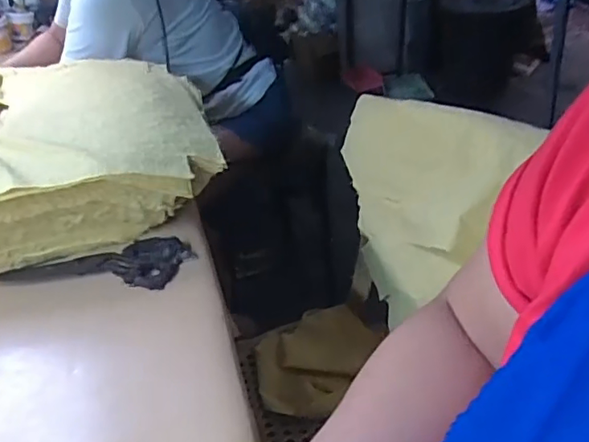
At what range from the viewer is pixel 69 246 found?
27.76 inches

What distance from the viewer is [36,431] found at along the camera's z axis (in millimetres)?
492

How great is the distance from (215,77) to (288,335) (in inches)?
21.05

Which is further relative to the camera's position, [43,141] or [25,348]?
[43,141]

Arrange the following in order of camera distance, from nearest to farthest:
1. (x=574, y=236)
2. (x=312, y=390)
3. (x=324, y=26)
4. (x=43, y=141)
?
(x=574, y=236), (x=43, y=141), (x=312, y=390), (x=324, y=26)

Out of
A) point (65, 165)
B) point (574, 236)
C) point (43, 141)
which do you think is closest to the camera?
point (574, 236)

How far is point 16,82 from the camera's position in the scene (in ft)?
3.052

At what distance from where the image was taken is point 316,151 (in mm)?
1323

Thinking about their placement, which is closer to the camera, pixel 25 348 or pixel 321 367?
pixel 25 348

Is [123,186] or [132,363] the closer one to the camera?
[132,363]

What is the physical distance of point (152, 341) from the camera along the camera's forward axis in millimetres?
586

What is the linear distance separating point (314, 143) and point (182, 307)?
30.22 inches

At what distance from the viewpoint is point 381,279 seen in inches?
39.20

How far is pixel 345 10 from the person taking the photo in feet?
7.553

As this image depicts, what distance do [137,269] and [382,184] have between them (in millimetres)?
425

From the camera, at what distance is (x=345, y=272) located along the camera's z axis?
1.535m

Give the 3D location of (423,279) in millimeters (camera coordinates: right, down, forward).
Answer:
(188, 85, 841)

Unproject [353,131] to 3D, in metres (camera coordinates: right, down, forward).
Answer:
(0.099, -0.153, 0.978)

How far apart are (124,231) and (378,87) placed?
79.64 inches

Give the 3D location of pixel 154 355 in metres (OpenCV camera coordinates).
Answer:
(-0.142, 0.136, 0.571)

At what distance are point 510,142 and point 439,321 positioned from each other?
0.458 meters

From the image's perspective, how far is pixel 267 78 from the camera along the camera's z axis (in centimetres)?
117.9

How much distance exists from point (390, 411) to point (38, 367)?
374 mm
